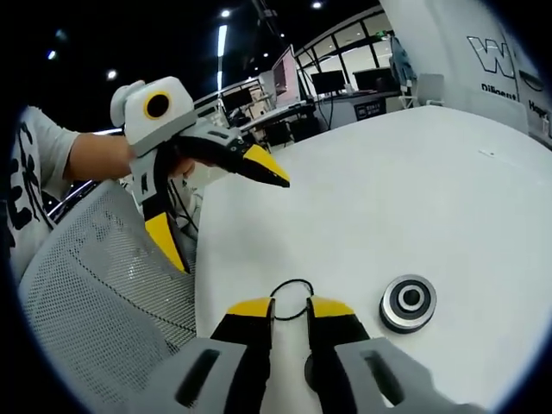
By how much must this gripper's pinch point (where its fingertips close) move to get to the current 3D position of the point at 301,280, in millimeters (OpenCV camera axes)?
(12, 1, 33)

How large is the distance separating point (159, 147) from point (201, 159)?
4.9 centimetres

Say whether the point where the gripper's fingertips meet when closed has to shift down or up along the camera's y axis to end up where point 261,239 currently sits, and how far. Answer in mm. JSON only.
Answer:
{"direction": "up", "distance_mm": 27}

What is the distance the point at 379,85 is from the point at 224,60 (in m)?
3.233

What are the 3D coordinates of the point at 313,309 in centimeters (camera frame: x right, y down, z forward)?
(1.6, 5.3, 9.0)

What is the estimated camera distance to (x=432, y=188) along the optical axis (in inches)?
7.40

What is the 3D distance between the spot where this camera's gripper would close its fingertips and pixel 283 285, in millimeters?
37

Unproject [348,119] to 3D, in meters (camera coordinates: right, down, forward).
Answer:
(0.718, -1.040, 1.782)

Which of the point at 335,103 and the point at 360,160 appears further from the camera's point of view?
the point at 335,103

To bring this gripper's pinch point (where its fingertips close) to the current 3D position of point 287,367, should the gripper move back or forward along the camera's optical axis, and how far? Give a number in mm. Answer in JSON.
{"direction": "back", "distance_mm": 29}

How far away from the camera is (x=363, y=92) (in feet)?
5.474

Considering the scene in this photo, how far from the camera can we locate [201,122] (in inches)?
6.62

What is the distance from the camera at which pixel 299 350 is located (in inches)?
4.17

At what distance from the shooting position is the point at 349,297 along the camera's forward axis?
0.423 ft

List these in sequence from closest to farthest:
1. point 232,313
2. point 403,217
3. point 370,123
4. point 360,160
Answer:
1. point 232,313
2. point 403,217
3. point 360,160
4. point 370,123

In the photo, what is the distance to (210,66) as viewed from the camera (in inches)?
112.39

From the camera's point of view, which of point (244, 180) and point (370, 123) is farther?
point (370, 123)

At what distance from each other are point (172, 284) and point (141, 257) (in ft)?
0.167

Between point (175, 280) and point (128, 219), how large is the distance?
0.107m

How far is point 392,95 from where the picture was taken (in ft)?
5.081

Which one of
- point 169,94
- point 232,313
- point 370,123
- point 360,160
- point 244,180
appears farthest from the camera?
point 370,123

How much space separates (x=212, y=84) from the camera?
3607mm

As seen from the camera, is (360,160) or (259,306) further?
(360,160)

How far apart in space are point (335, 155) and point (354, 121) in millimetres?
1745

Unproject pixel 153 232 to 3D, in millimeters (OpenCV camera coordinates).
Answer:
(-94, 15, 108)

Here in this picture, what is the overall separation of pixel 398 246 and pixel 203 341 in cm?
17.1

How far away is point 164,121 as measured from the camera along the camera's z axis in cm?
13.0
